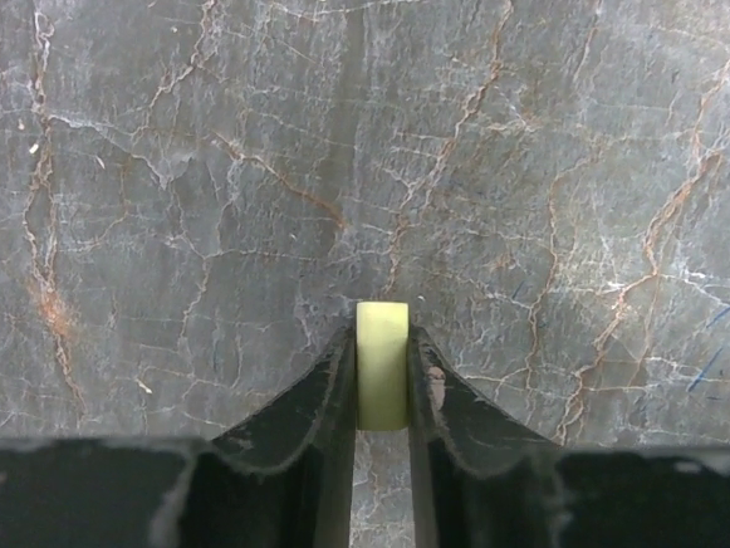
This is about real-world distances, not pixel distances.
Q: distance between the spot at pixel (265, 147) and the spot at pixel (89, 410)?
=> I get 4.4 in.
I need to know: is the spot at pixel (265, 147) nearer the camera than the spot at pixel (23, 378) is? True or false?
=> True.
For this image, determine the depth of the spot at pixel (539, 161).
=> Maybe 5.1 in.
